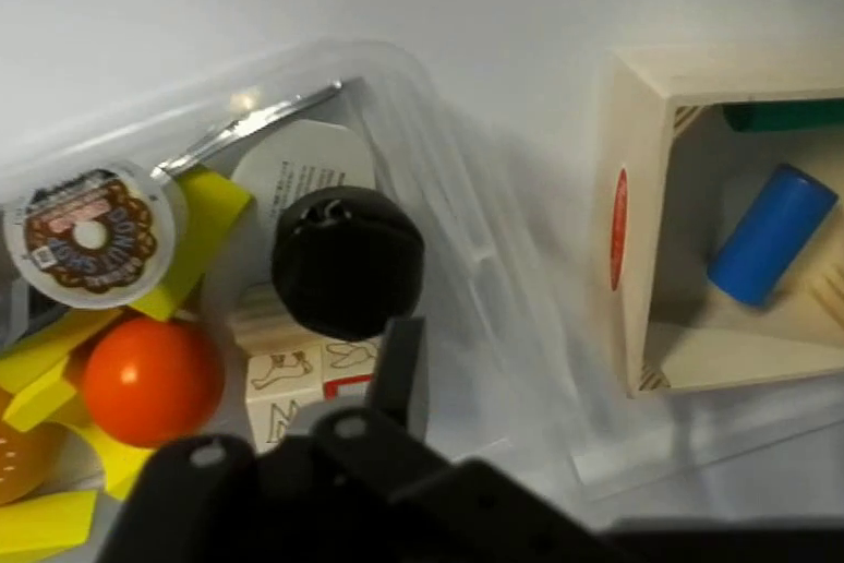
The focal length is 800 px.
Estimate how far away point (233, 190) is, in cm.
31.2
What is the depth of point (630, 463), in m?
0.446
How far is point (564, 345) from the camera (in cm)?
39.5
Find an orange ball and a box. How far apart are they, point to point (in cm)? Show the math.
Orange ball: pixel (155, 374), depth ~ 30.8 cm
Box: pixel (750, 349), depth ~ 36.8 cm
Gap in the image plane ~ 24.8 cm
Depth gap = 36.8 - 30.8 = 6.0 cm
Total distance = sqrt(gap in the image plane**2 + depth gap**2) = sqrt(24.8**2 + 6.0**2) = 25.5 cm
